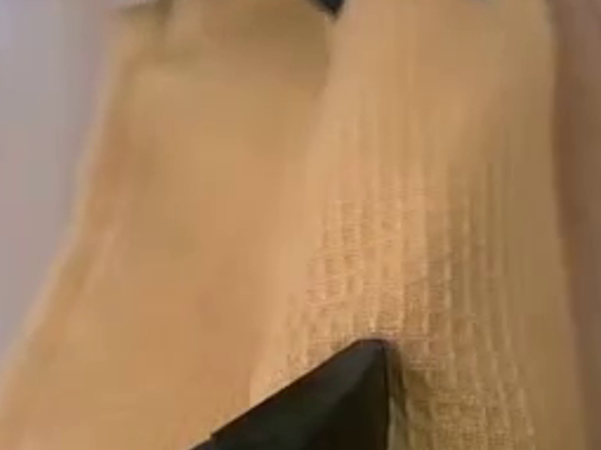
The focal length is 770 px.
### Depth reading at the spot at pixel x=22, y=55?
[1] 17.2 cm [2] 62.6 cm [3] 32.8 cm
3

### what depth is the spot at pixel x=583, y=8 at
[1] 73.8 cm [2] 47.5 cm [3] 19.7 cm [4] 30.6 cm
3

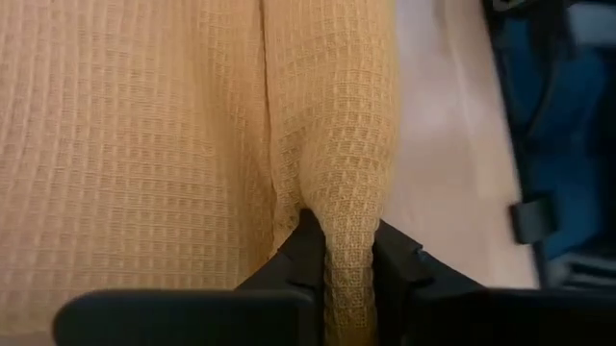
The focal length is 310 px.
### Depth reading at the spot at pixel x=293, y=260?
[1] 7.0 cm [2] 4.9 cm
1

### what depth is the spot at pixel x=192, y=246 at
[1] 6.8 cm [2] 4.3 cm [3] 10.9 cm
3

